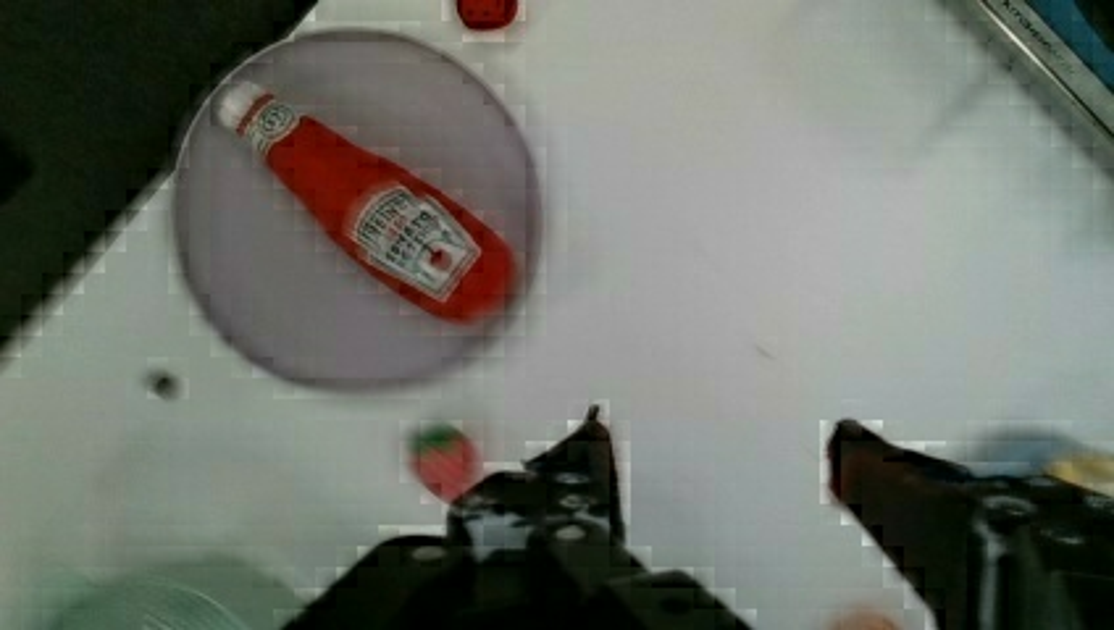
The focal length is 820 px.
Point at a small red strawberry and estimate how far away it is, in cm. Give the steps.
Pixel: (445, 458)
Edges: (420, 479), (464, 434)
Size in pixels = √((464 − 420)² + (479 − 434)²) = 63 px
Real size ≈ 4.4 cm
Distance = focal length × real size ÷ size in pixels = 820 × 4.4 ÷ 63 = 57.3 cm
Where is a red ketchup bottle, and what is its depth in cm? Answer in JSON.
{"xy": [374, 237], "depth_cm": 53.3}
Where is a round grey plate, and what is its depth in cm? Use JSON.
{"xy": [243, 308], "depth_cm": 57.1}
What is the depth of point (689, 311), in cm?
58.6
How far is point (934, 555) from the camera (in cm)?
13.3
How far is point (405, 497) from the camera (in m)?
0.581
